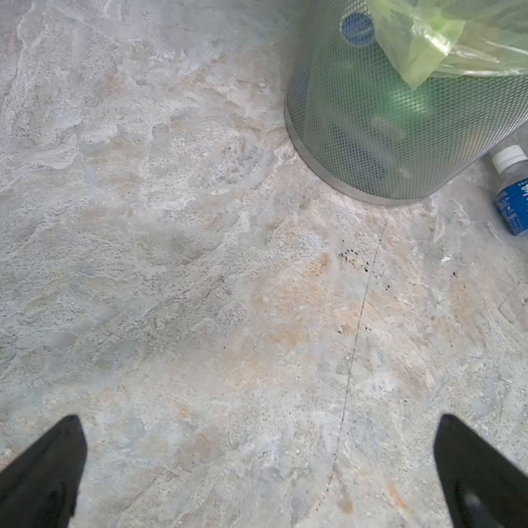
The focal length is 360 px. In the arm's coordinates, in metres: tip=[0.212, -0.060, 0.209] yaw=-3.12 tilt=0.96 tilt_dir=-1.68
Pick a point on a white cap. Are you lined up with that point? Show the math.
White cap: pixel (510, 154)
Where the gripper would land if lowered vertically: (205, 427)
Offset right in the image ≈ 0.327 m
Offset up in the image ≈ 0.254 m
Image right, in the arm's axes = (cos(yaw), sin(yaw)) = (cos(-3.12), sin(-3.12)) = (-1.000, -0.022)
Image up, in the arm's axes = (-sin(yaw), cos(yaw)) = (0.022, -1.000)
Move = offset right * image right + offset up * image up = 0.327 * (-1.000, -0.022) + 0.254 * (0.022, -1.000) = (-0.321, -0.261) m
Target = tip + move = (0.212, -0.060) + (-0.321, -0.261) = (-0.109, -0.321) m
Length of the move = sqrt((-0.321)^2 + (-0.261)^2) = 0.414 m
Lined up (within 0.02 m)? 0.414 >= 0.02, so no
